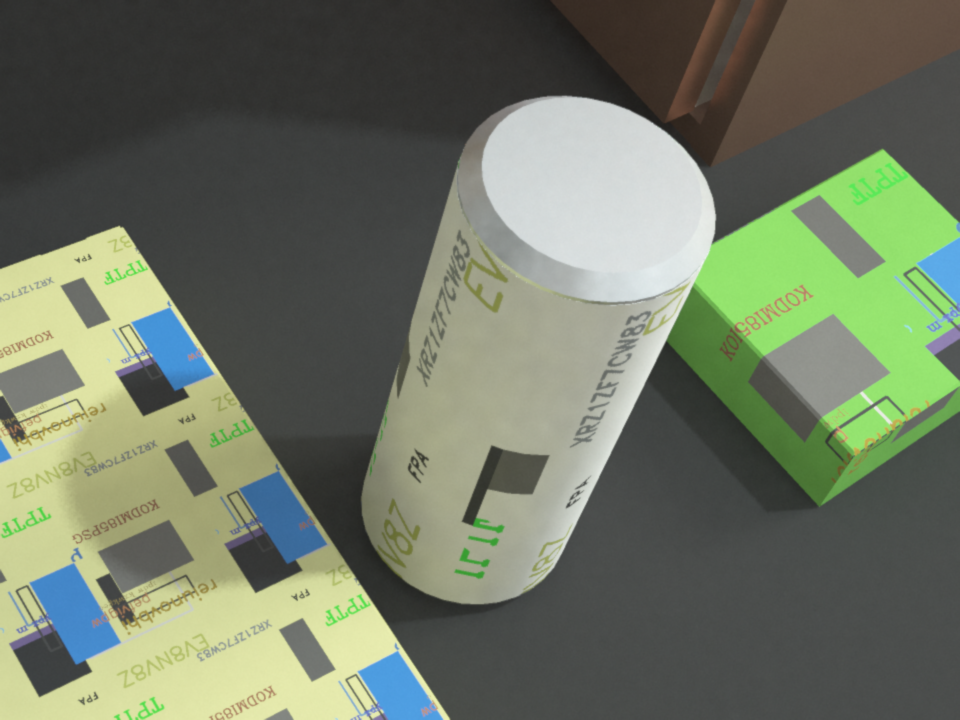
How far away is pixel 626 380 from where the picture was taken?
38.6 cm

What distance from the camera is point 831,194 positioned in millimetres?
530

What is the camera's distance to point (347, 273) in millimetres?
512

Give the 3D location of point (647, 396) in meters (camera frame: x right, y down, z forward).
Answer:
(0.046, 0.010, 0.509)

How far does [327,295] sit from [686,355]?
101 mm

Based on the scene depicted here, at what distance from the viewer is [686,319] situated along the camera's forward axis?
509mm

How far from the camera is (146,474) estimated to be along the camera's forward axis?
42.9 cm

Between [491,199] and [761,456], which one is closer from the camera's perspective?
[491,199]

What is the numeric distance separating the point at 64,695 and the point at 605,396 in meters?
0.131

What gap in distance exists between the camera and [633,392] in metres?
0.396

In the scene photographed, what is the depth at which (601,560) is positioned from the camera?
18.74 inches

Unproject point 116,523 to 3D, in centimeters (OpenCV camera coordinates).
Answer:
(-8.2, 3.7, 42.0)

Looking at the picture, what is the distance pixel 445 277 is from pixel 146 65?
0.653 ft

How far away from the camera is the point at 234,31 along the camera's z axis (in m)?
0.556

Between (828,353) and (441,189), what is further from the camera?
(441,189)

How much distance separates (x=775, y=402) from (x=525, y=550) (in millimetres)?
95

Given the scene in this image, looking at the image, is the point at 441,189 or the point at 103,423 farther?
the point at 441,189
